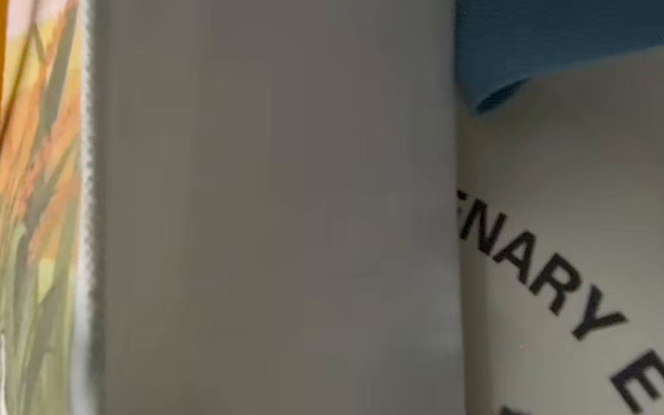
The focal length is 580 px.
Q1. So how far is the spot at (571, 135) from the spot at (472, 390)? Use cm. No need to be exact.
A1. approximately 7 centimetres

Q2. Depth reading at the spot at (572, 144)? Use cm. No need to be exact.
A2. approximately 16 centimetres

Q3. Farther one, the spot at (46, 14) or the spot at (472, 390)?
A3. the spot at (472, 390)

Q4. Distance of the spot at (457, 32) from the lens? Use cm. No need to be exact.
A4. approximately 16 centimetres

Q5. What's the range from the camera to the spot at (493, 186)? Use cm. No need to be exact.
A5. approximately 18 centimetres

Q6. How much distance separates the camera from the spot at (506, 70)? Use cm. No need to be exact.
A6. approximately 16 centimetres

Q7. What's the camera depth reading for the spot at (571, 135)? Use cm. No need to be exact.
A7. approximately 16 centimetres

